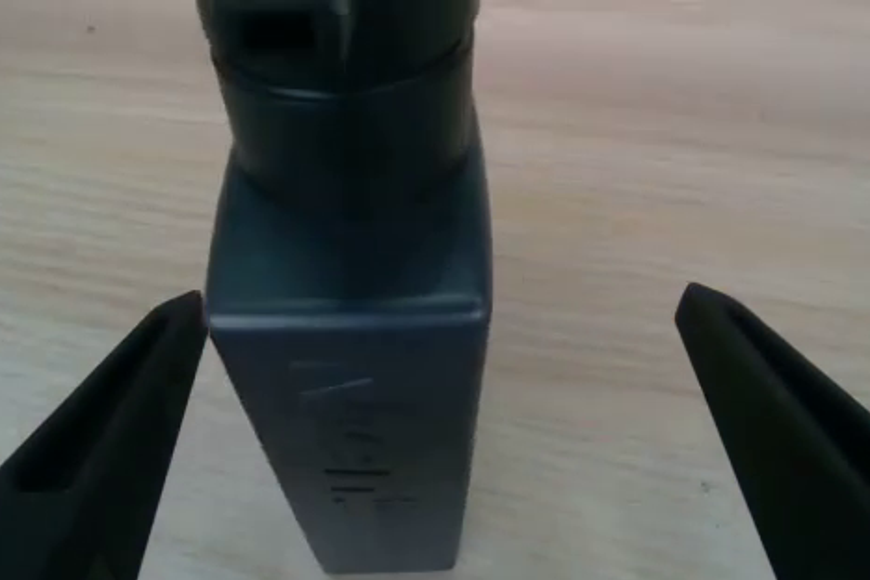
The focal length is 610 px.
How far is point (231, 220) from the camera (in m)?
0.080
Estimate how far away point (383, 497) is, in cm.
11.0
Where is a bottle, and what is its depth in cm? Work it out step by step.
Location: (348, 281)
Edge pixels: (206, 288), (488, 282)
Size in pixels = √((488 − 206)² + (288 − 282)²) = 282 px
Real size ≈ 3.4 cm
Distance = focal length × real size / size in pixels = 610 × 3.4 / 282 = 7.4 cm
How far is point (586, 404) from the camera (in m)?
0.178
